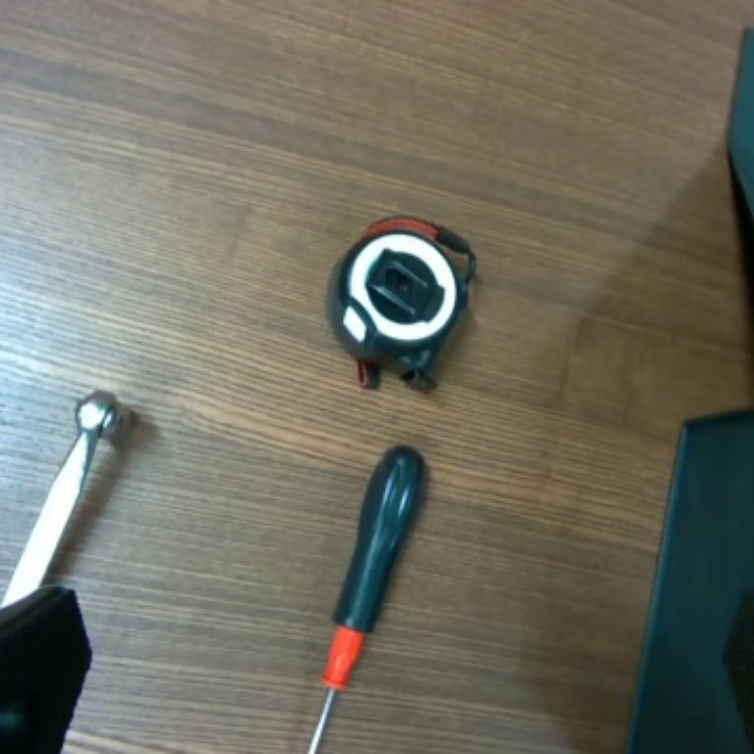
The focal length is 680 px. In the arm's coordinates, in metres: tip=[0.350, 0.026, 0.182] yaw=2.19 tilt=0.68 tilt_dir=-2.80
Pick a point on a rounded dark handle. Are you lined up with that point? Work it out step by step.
Rounded dark handle: at (394, 493)
Spot straight below the gripper: (304, 547)
Offset right in the picture ≈ 0.034 m
Offset up in the picture ≈ 0.022 m
Picture right, in the arm's axes = (cos(yaw), sin(yaw)) = (cos(2.19), sin(2.19)) = (-0.580, 0.814)
Picture up, in the arm's axes = (-sin(yaw), cos(yaw)) = (-0.814, -0.580)
Move = offset right × picture right + offset up × picture up = 0.034 × (-0.580, 0.814) + 0.022 × (-0.814, -0.580) = (-0.038, 0.015) m
New position = tip + move = (0.350, 0.026) + (-0.038, 0.015) = (0.312, 0.041) m
Distance to move = √((-0.038)² + 0.015²) = 0.041 m
Lined up (within 0.02 m)? 0.041 ≥ 0.02, so no
